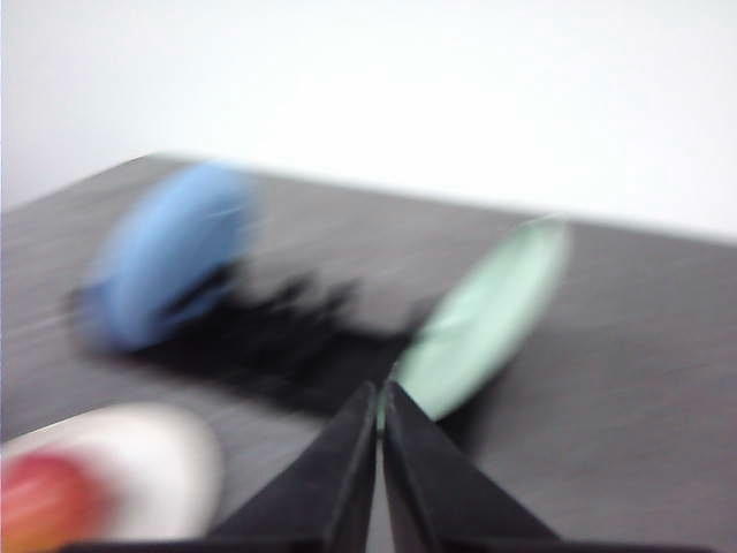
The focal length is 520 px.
The difference in camera distance, point (576, 305) minus point (95, 498), is 237 mm.
The z-distance from the camera to point (86, 494) is 346 mm.
Point (267, 45) has a depth from the camera of 866 mm.
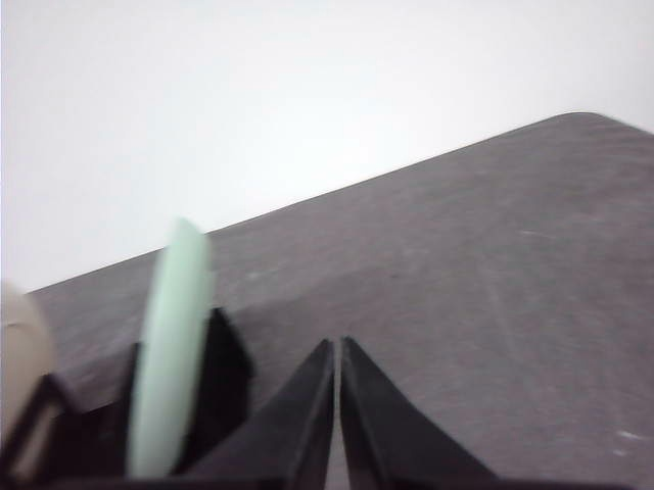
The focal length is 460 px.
The difference in camera distance, point (451, 183) minus point (487, 394), is 306 mm.
The z-distance from the camera to point (493, 156) is 677 mm.
Point (106, 460) has a depth from the camera of 397 mm.
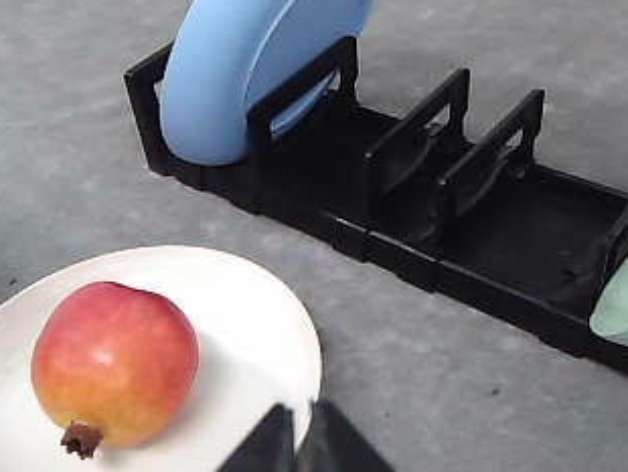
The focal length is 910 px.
The difference in camera distance, point (94, 126) minus point (385, 394), is 218 mm.
The z-distance from the camera to point (545, 302) is 479 mm.
Point (27, 391) has a depth from the camera of 489 mm.
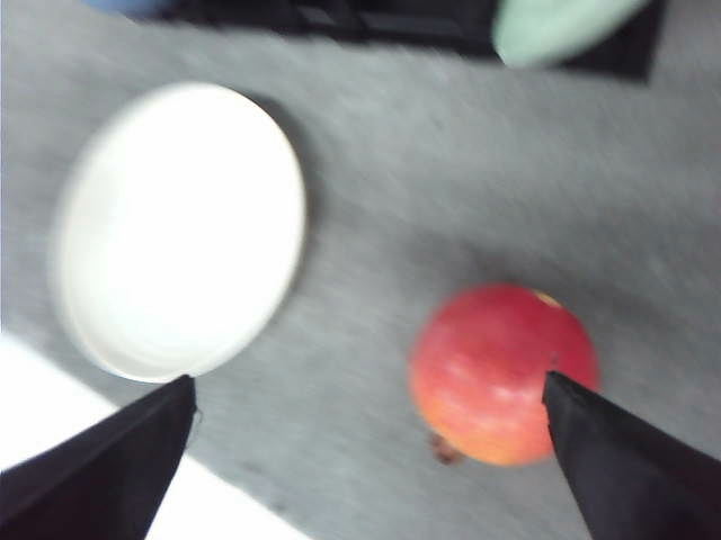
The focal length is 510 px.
The difference in camera distance, point (261, 253) minus point (651, 401), is 92 mm.
The z-distance from the camera to point (509, 294) is 231 mm.
Point (318, 402) has a depth from the camera of 308 mm.
